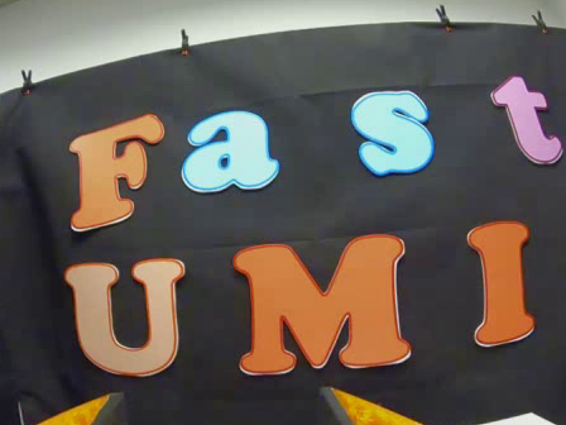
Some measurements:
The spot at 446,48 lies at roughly 1008 mm from the camera.
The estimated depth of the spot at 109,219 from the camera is 895 mm.
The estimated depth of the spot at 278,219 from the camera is 874 mm.
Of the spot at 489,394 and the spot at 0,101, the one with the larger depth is the spot at 0,101.
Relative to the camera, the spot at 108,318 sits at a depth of 833 mm.
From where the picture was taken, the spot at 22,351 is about 821 mm away.
